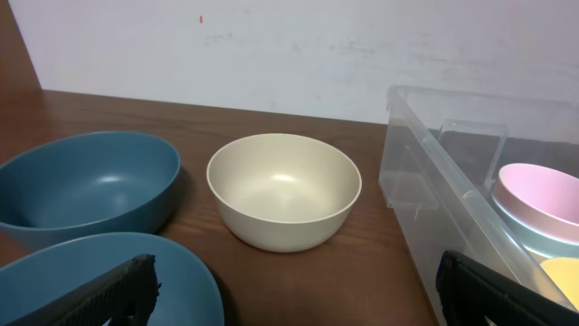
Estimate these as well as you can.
For my lab report, what is the width of the cream bowl at (284, 180) (cm)? 15.5
Quick one: depth of the blue dish at (87, 186) (cm)? 35.7
Camera distance of the cream bowl at (284, 180) (cm)? 39.9
